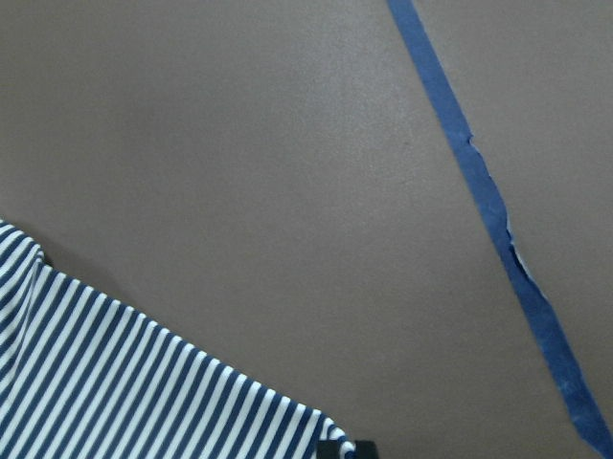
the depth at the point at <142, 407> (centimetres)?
17.5 centimetres
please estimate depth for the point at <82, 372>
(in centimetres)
18.1 centimetres
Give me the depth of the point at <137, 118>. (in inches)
8.2 inches
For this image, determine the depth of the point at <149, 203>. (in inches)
7.8 inches
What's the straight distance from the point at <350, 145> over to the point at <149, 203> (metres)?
0.092 metres
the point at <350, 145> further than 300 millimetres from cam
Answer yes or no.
No
